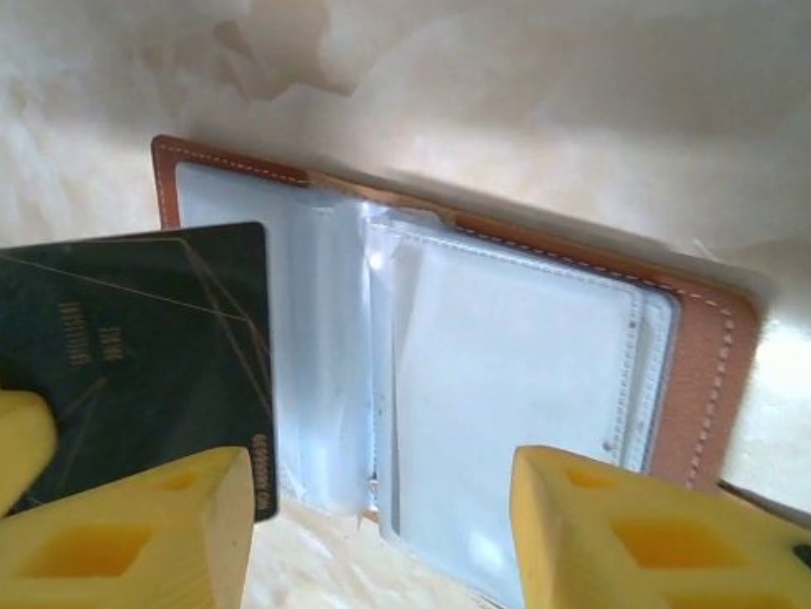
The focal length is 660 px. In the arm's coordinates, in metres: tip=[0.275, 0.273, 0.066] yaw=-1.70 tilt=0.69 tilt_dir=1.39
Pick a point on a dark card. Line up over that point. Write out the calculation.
Dark card: at (131, 341)
Going straight down, the gripper lands at: (535, 337)
Error right in the image ≈ -0.065 m
Error up in the image ≈ -0.003 m
Image right, in the arm's axes = (cos(yaw), sin(yaw)) = (cos(-1.70), sin(-1.70)) = (-0.129, -0.992)
Image up, in the arm's axes = (-sin(yaw), cos(yaw)) = (0.992, -0.129)
Move = error right × image right + error up × image up = -0.065 × (-0.129, -0.992) + (-0.003) × (0.992, -0.129) = (0.005, 0.065) m
Target = tip + move = (0.275, 0.273) + (0.005, 0.065) = (0.280, 0.338) m
Length of the move = √(0.005² + 0.065²) = 0.065 m
Lined up already (within 0.02 m)? 0.065 ≥ 0.02, so no
